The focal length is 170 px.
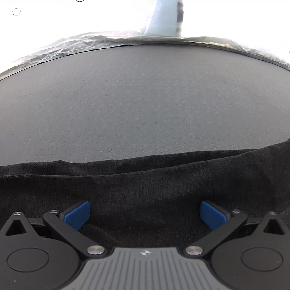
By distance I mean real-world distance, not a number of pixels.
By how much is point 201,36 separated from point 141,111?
10.74 inches

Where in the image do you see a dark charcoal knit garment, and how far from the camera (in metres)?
(145,185), 0.151 metres

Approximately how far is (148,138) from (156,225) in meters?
0.100

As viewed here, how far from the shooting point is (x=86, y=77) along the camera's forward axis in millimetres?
279

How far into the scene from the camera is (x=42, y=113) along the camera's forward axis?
9.32 inches

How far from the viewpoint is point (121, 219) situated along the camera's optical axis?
0.131m

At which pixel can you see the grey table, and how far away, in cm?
(145,100), 23.0 cm

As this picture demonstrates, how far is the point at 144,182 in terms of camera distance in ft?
0.499

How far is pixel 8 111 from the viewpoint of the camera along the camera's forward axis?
26.1 cm

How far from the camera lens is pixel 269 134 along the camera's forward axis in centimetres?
19.1

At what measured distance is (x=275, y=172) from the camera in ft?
0.468

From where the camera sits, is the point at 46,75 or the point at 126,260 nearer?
the point at 126,260

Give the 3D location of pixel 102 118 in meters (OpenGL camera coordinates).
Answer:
(-0.056, 0.036, -0.216)

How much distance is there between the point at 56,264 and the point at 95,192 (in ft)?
0.333

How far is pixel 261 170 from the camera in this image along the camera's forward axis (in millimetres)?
144

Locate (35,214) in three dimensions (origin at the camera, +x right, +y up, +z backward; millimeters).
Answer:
(-106, -64, -124)

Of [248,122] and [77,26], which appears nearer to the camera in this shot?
[248,122]

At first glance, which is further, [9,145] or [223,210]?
[9,145]

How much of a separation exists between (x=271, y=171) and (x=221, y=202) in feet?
0.241
